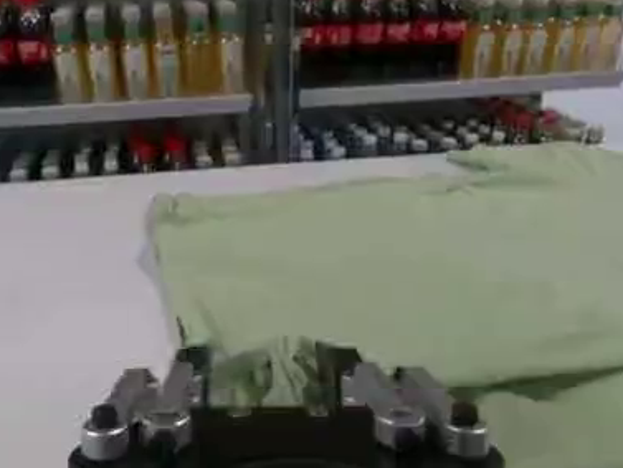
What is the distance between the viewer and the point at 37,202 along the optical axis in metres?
0.48

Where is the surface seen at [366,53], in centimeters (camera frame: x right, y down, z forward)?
(12.5, -43.0, 132.2)

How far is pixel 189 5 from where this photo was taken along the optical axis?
117.8 centimetres

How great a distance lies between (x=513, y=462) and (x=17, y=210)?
0.42 metres

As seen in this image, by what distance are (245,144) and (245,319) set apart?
105.5 centimetres

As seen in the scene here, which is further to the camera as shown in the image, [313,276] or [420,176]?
[420,176]

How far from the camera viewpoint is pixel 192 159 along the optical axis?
4.334ft

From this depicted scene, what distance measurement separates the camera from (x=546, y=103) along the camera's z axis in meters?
2.13

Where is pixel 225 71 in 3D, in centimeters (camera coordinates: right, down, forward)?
(-19.7, -36.9, 122.2)

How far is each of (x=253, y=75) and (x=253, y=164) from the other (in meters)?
0.21

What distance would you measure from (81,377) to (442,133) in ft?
4.48

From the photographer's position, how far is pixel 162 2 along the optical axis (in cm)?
119.2

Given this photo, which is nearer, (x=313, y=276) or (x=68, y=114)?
(x=313, y=276)

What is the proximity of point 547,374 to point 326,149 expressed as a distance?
1.16m

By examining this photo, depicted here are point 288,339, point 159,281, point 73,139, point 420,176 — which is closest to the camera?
point 288,339

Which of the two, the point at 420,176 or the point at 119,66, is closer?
the point at 420,176

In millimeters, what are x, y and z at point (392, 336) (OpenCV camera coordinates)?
(45, 58, 321)

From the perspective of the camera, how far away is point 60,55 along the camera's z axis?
3.604 feet

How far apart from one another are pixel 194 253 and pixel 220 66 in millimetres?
918

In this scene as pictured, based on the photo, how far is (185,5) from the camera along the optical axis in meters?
1.18

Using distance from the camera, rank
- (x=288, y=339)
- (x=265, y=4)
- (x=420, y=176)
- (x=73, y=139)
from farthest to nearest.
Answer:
(x=73, y=139) → (x=265, y=4) → (x=420, y=176) → (x=288, y=339)

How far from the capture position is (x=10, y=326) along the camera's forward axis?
306 mm

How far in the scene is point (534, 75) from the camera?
1.45 meters
